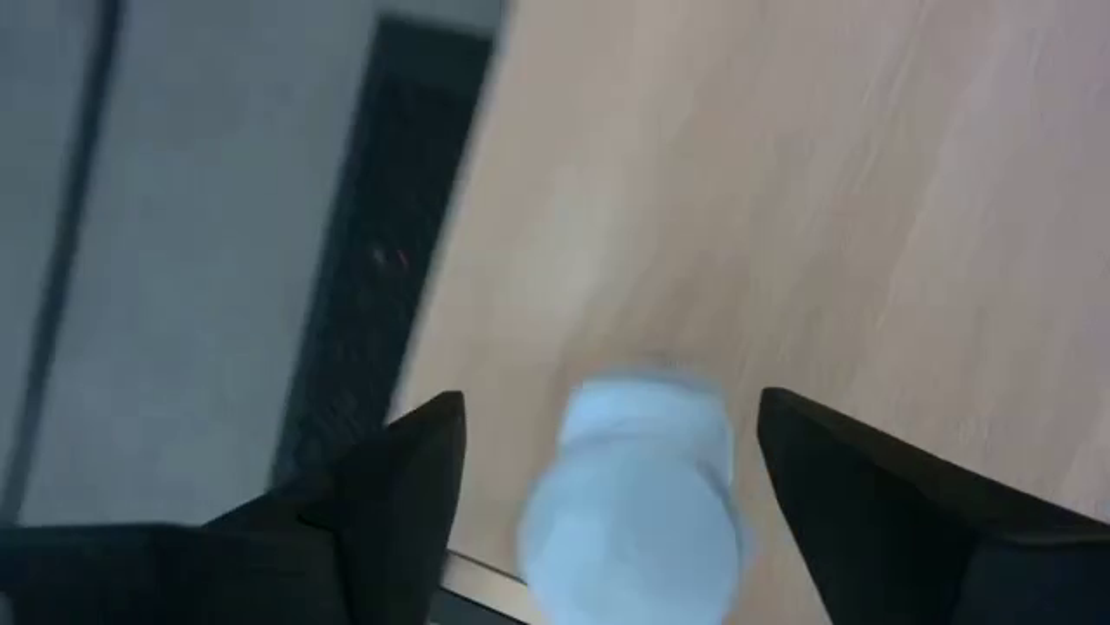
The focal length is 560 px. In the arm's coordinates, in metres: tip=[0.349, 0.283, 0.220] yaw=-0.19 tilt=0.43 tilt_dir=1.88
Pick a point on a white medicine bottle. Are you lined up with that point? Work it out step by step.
White medicine bottle: at (635, 504)
Where the gripper would land: (611, 417)
Error right in the image: about 0.006 m
Error up in the image: about -0.013 m
Image right, in the arm's axes = (cos(yaw), sin(yaw)) = (cos(-0.19), sin(-0.19)) = (0.982, -0.189)
Image up, in the arm's axes = (-sin(yaw), cos(yaw)) = (0.189, 0.982)
Move = error right * image right + error up * image up = 0.006 * (0.982, -0.189) + (-0.013) * (0.189, 0.982) = (0.003, -0.014) m
Goal = tip + move = (0.349, 0.283) + (0.003, -0.014) = (0.352, 0.269) m
Length of the move = sqrt(0.003^2 + (-0.014)^2) = 0.014 m
Lined up (within 0.02 m)? 0.014 < 0.02, so yes
